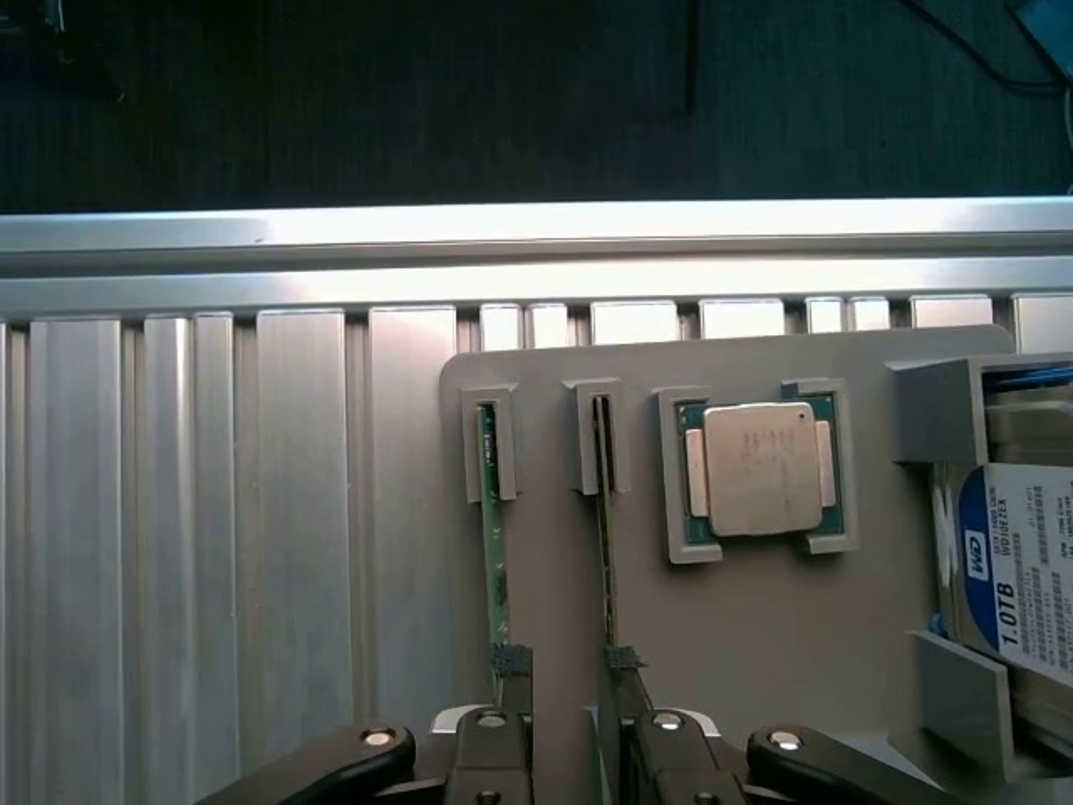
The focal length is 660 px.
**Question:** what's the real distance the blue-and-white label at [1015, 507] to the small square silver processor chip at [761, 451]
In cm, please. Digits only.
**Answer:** 7.1

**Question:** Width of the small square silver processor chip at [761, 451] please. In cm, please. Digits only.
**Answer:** 3.7

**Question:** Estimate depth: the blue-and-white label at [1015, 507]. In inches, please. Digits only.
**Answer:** 7.4

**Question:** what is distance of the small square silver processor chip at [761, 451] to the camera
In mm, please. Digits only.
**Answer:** 217

